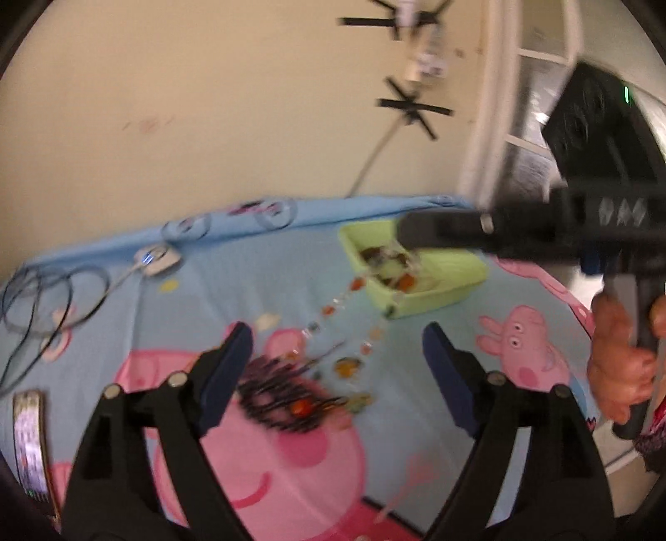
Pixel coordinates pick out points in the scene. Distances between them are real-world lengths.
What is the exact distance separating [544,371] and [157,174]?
631mm

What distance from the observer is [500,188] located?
0.615 meters

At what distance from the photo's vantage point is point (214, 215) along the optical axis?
38.0cm

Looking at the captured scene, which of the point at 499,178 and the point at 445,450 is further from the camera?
the point at 499,178

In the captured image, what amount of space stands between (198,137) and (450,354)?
42.6 cm

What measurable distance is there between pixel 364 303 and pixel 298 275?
0.320ft

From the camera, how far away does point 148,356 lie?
205 millimetres

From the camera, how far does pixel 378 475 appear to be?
149 millimetres

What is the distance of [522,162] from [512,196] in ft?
0.341

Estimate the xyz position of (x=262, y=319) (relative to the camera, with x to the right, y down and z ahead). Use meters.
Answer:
(-0.083, 0.062, 0.277)

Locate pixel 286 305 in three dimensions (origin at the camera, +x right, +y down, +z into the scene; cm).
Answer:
(-5.9, 4.9, 29.9)

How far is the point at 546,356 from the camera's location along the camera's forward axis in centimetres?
24.6

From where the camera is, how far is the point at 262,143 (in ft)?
1.266

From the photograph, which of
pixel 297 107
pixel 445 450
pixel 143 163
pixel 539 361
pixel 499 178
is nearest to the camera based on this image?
pixel 445 450

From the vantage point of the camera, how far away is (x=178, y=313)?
263mm

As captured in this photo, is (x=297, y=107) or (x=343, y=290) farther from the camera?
(x=297, y=107)

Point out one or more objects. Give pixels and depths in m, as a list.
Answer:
- blue light (155,258): 0.325 m

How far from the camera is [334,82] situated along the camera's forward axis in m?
0.374
